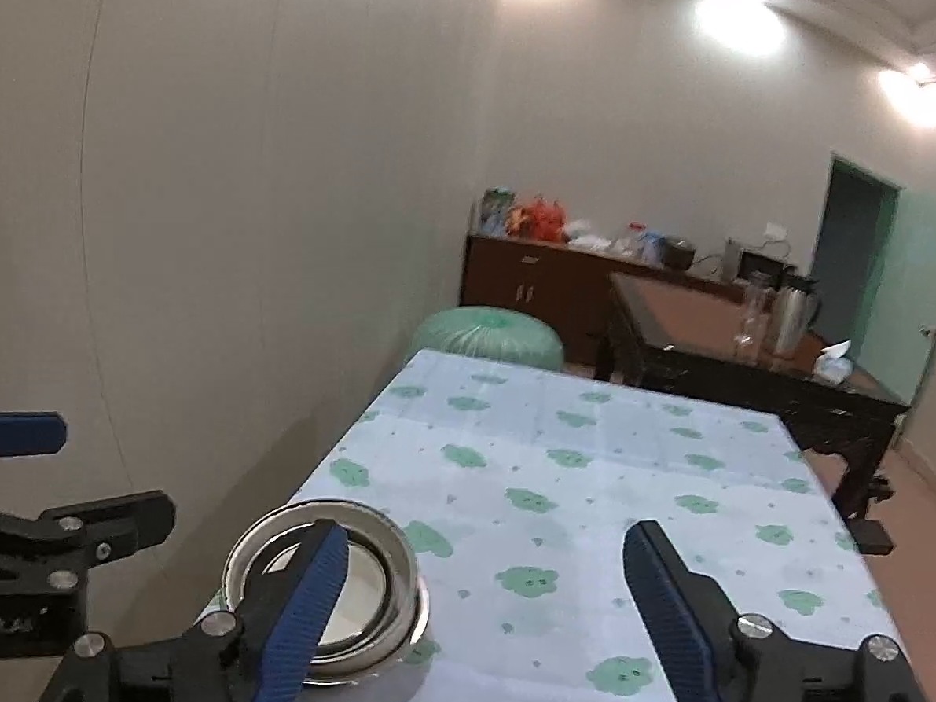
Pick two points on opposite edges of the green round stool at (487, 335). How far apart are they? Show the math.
Physical span ≈ 51.6 cm
Opposite edges: (417, 329), (561, 342)
Span in the image = sqrt((561 - 417)^2 + (342 - 329)^2) = 145 px
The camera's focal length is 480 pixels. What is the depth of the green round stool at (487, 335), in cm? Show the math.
Depth = focal length * physical span / span in the image = 480 * 51.6 / 145 = 170.8 cm
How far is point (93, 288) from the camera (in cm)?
42.5
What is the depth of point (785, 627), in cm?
43.2
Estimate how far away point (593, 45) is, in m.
2.648
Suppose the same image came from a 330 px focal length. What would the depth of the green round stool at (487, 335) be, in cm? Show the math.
Depth = focal length * physical span / span in the image = 330 * 51.6 / 145 = 117.4 cm
